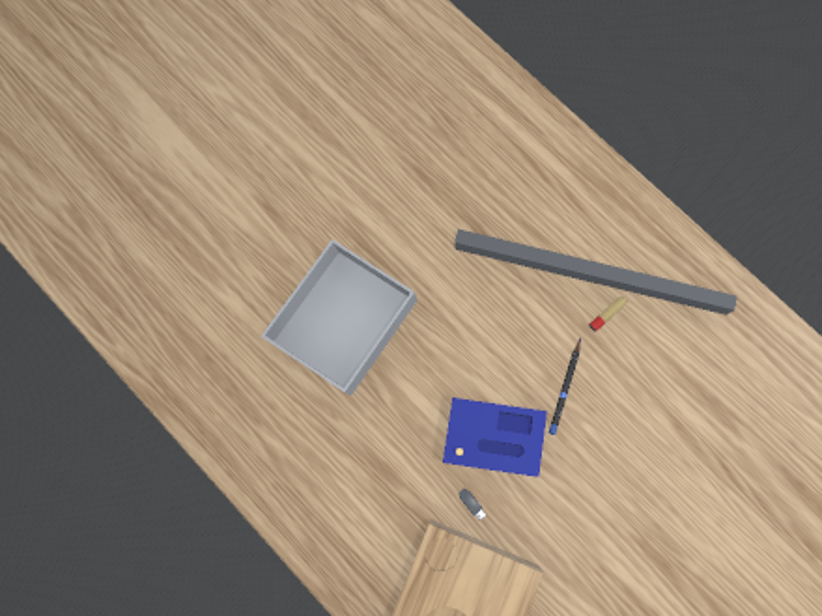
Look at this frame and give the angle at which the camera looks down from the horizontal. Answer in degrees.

76 deg

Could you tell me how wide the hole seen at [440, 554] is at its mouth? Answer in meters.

0.03 m

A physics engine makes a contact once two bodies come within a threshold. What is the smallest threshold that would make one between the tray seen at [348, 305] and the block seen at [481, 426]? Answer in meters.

0.09 m

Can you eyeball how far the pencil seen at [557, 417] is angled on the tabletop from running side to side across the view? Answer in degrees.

71 deg

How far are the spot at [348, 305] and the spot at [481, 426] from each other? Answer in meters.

0.20 m

